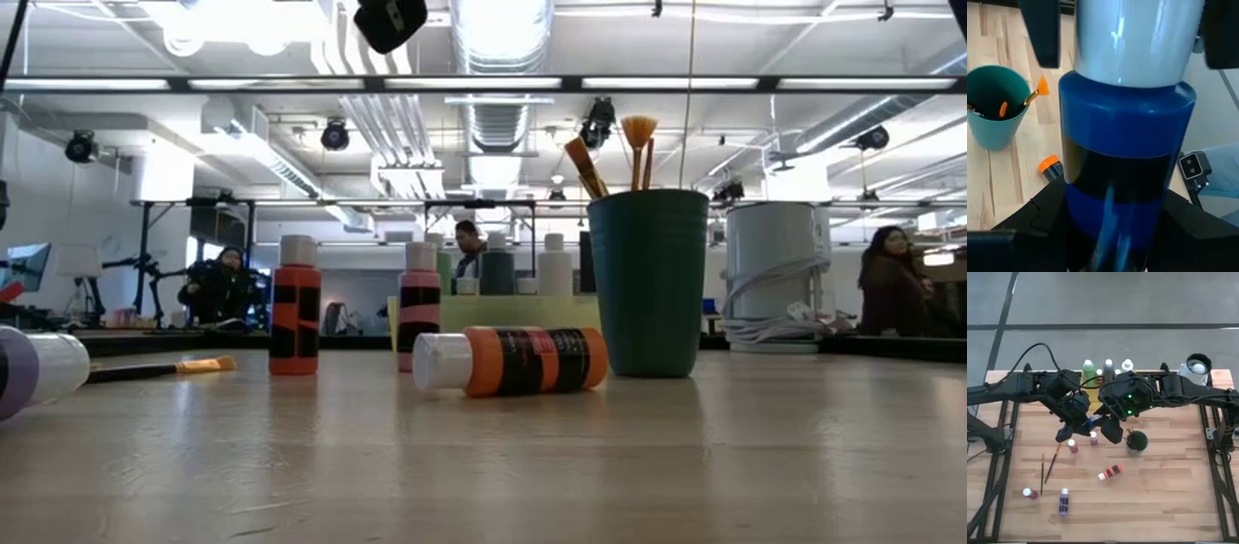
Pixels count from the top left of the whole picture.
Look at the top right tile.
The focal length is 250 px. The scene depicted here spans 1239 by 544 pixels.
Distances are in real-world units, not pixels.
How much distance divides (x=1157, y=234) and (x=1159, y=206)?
0.012 metres

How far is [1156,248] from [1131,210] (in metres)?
0.024

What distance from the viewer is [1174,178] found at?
0.502 m

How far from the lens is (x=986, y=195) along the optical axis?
1.125 ft

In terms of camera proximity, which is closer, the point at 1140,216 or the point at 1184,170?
the point at 1140,216

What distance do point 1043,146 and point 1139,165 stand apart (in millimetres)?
375

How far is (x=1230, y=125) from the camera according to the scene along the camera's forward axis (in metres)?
1.980

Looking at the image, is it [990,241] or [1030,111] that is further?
[1030,111]

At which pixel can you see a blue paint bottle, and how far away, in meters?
(1126,144), 0.054 meters

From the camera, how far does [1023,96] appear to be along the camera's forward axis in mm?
318

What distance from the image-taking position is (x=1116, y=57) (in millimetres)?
49

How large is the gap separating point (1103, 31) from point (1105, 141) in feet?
0.073

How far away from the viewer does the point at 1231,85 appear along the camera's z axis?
2.197 meters

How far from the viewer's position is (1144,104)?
0.051m

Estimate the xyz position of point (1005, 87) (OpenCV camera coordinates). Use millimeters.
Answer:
(-135, -67, 326)

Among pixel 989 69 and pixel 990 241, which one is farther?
pixel 989 69

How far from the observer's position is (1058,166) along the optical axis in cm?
37.7

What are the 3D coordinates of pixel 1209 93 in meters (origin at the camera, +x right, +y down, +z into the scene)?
(0.850, -0.342, 2.051)
